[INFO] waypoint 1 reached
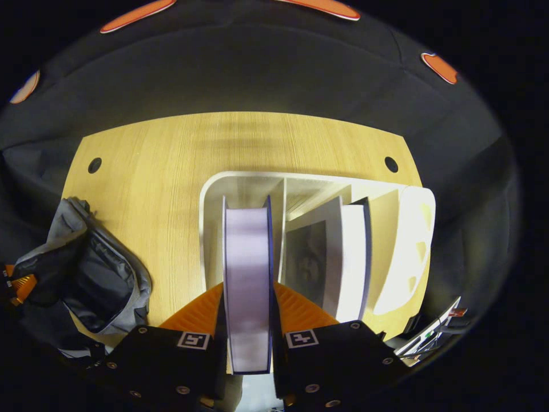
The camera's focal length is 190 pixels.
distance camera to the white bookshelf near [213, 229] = 214 millimeters
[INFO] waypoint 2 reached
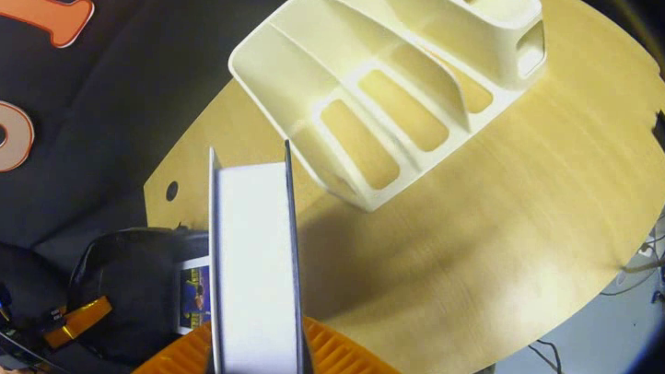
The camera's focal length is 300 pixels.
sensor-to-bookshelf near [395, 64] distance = 404 millimeters
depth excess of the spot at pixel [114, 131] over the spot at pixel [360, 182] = 150 millimeters
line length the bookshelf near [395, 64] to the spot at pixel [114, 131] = 632 millimeters
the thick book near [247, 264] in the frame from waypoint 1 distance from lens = 122 millimeters
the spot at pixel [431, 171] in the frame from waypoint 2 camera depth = 356 millimeters
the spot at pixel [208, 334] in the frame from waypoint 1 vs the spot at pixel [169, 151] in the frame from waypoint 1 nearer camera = the spot at pixel [208, 334] in the frame from waypoint 1
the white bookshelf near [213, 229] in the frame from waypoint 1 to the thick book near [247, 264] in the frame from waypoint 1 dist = 108 millimeters
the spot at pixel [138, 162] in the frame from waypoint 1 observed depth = 346 millimeters
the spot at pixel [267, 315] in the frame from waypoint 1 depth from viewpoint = 111 millimeters
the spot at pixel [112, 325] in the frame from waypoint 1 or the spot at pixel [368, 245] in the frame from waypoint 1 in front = the spot at pixel [368, 245] in the frame from waypoint 1
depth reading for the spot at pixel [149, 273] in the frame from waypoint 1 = 294 millimeters
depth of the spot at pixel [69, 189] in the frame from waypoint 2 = 582 millimeters
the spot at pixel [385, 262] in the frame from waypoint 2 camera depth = 356 millimeters
